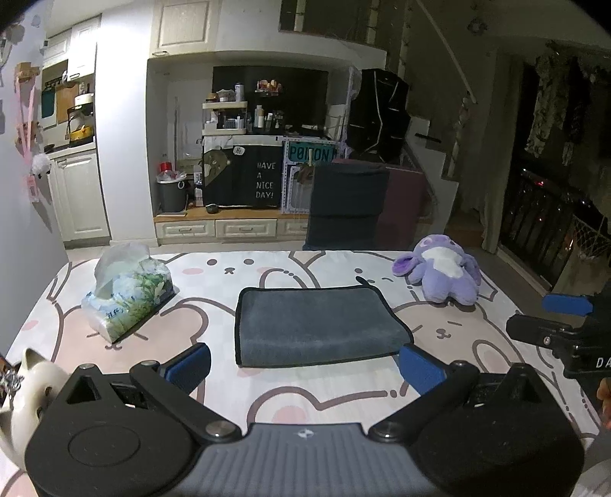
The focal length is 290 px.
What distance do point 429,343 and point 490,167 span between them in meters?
2.934

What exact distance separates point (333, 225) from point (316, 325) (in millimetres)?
957

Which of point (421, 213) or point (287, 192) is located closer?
point (287, 192)

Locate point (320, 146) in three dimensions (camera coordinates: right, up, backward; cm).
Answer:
(12.2, 97.6, -195.2)

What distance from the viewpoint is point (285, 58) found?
1644 mm

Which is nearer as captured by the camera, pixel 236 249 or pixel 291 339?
pixel 291 339

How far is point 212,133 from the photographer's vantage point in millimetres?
1816

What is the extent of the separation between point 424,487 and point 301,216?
2243 millimetres

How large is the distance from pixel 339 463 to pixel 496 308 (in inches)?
28.74

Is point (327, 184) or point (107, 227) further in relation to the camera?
point (107, 227)

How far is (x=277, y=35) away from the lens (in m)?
1.362

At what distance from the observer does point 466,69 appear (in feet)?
6.091

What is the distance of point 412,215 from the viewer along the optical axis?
2104mm

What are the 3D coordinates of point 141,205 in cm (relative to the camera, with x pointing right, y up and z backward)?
(-126.5, 57.5, -190.6)

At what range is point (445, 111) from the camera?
186.3cm

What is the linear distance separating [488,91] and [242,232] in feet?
9.513

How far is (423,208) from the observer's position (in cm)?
235.7

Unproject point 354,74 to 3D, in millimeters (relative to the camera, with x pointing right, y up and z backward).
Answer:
(348, 1435, -1604)

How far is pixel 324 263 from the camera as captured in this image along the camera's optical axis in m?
0.692

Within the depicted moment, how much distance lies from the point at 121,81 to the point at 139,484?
7.457 ft

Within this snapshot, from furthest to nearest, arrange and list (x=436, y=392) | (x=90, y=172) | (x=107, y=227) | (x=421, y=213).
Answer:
1. (x=421, y=213)
2. (x=107, y=227)
3. (x=90, y=172)
4. (x=436, y=392)

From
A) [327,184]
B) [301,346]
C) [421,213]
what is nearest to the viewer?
[301,346]

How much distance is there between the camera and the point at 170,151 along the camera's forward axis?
2.074m
